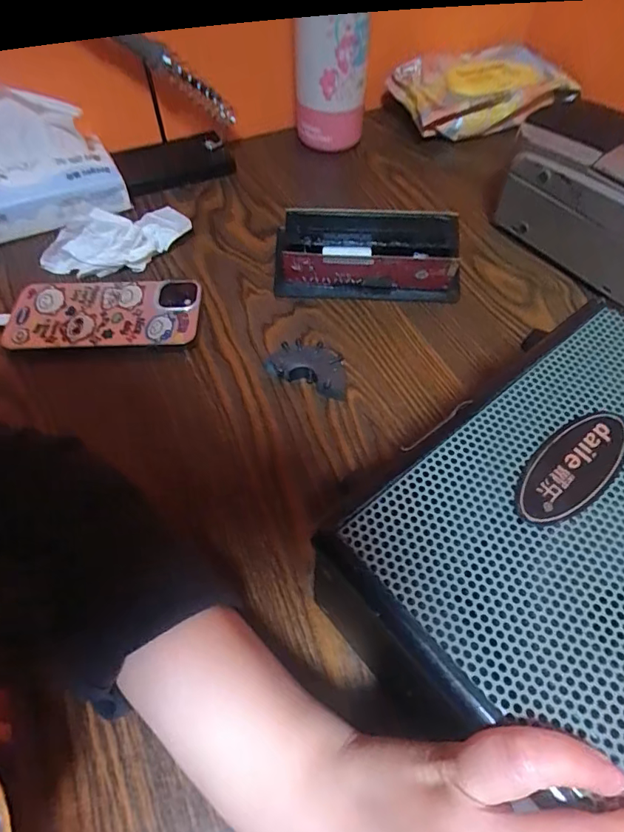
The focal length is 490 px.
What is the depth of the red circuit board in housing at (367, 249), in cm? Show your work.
Opposite edges: (275, 252), (459, 257)
Physical span ≈ 15.0 cm
Span in the image = √((459 − 275)² + (257 − 252)²) = 184 px
Distance = focal length × physical span / span in the image = 490 × 15.0 / 184 = 39.9 cm
